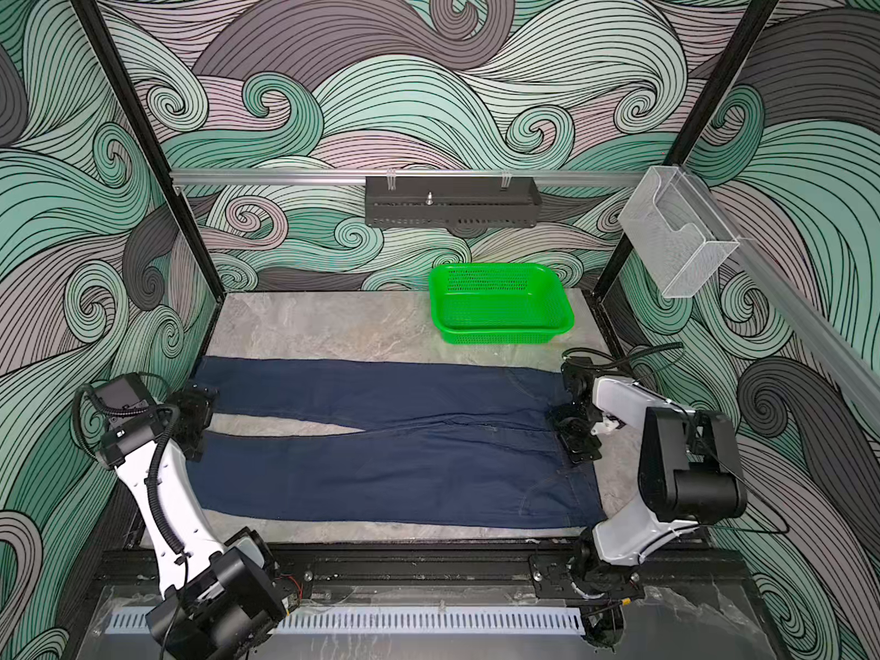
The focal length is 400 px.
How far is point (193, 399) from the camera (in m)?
0.67
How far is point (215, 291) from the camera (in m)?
1.26
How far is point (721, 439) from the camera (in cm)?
48.3
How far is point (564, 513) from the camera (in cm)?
82.3
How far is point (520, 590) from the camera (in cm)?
73.7
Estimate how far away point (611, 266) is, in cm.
120.3
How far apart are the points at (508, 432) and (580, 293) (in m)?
0.59
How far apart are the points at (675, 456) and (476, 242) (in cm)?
80.9
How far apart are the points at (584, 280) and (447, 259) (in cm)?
44.9
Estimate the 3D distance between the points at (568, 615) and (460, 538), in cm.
22.0
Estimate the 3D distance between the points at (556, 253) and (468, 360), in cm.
43.5
